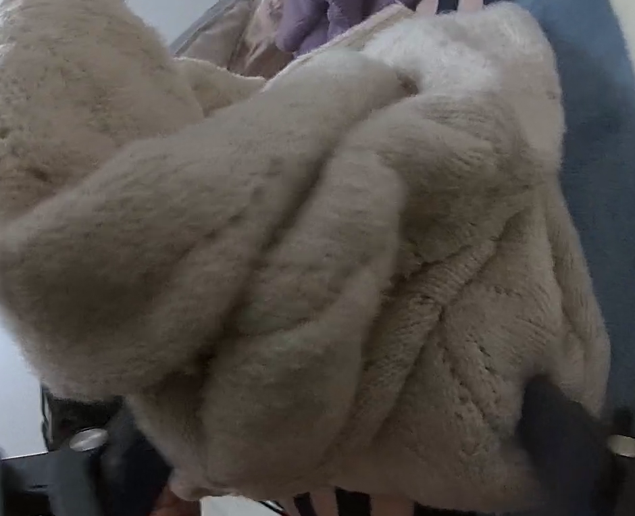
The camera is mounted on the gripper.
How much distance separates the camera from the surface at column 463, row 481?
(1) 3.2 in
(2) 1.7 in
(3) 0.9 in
(1) 3.2 in

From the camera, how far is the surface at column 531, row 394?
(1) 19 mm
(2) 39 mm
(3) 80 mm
(3) 80 mm

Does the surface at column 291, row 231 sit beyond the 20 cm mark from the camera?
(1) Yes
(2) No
(2) No

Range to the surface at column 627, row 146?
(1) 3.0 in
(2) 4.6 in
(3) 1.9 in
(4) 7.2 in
(2) 4.6 in

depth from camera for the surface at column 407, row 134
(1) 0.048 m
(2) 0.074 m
(2) 0.074 m

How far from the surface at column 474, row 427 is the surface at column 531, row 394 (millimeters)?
15 mm

